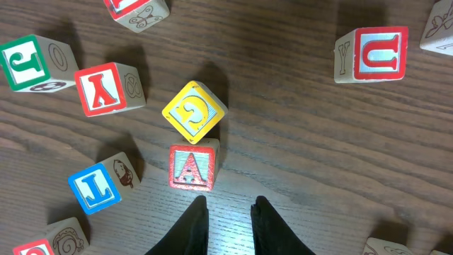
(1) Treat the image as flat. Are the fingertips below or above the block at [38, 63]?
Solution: below
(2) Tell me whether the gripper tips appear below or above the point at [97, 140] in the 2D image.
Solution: below
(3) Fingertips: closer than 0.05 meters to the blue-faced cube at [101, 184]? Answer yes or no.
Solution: no
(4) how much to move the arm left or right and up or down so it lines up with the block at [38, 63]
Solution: 0.122 meters left / 0.045 meters up
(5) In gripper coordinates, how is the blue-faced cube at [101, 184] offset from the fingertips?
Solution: 0.086 meters left / 0.032 meters down / 0.053 meters forward
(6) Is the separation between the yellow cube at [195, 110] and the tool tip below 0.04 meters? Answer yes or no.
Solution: no
